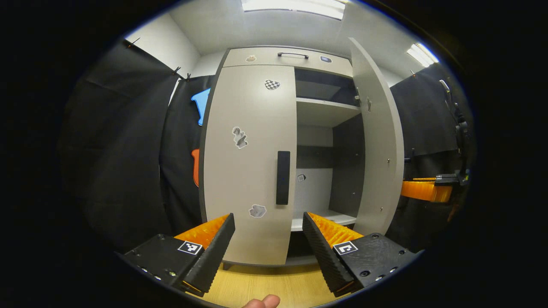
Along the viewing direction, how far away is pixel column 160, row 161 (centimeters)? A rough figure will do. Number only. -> 106
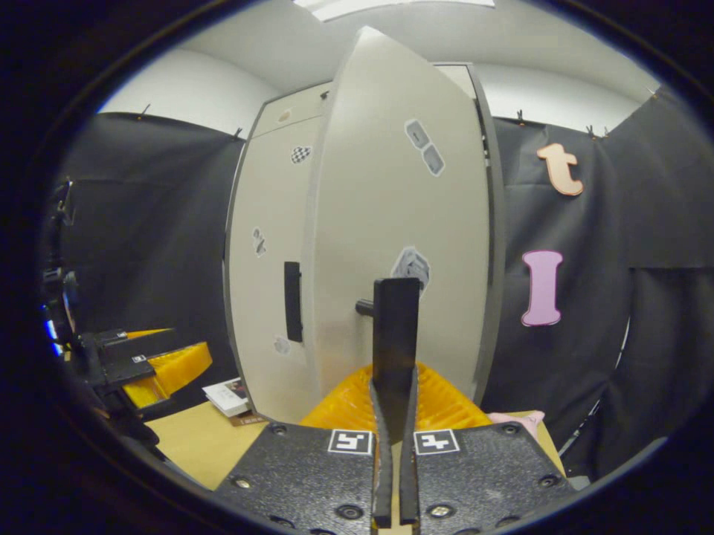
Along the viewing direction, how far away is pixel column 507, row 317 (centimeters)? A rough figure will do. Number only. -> 47
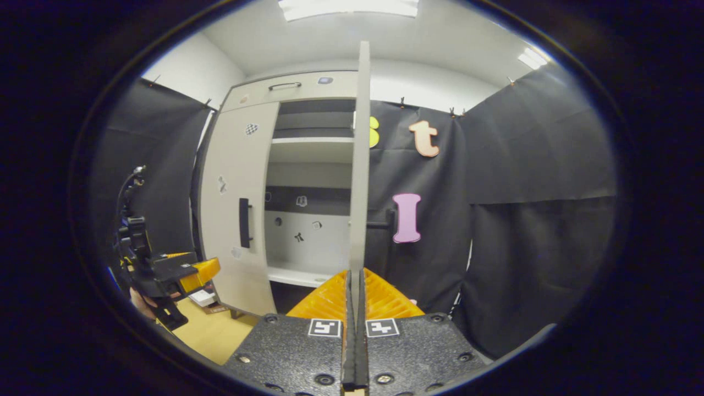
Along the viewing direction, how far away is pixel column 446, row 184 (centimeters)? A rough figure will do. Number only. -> 58
